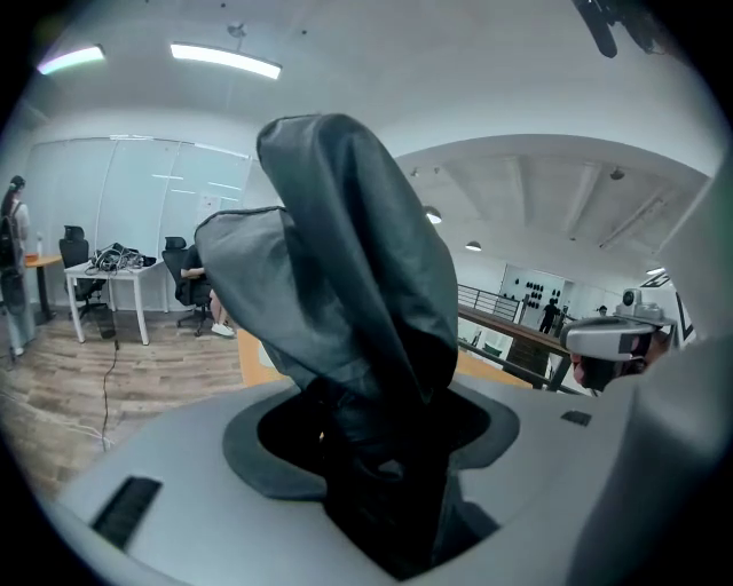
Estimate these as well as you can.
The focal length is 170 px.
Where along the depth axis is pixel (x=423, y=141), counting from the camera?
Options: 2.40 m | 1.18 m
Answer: 1.18 m
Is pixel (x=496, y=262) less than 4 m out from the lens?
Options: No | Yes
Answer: No
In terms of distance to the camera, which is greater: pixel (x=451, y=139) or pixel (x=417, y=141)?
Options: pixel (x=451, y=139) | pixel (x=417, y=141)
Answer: pixel (x=417, y=141)
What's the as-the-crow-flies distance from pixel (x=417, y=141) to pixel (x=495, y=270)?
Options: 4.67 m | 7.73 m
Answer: 7.73 m
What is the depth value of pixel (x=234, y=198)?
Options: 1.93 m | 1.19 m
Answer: 1.93 m
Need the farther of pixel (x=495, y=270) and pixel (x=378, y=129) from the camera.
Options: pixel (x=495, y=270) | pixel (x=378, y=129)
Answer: pixel (x=495, y=270)
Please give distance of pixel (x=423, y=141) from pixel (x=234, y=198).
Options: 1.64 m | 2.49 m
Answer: 2.49 m
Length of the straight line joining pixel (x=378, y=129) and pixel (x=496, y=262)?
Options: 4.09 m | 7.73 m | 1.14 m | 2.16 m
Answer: 7.73 m
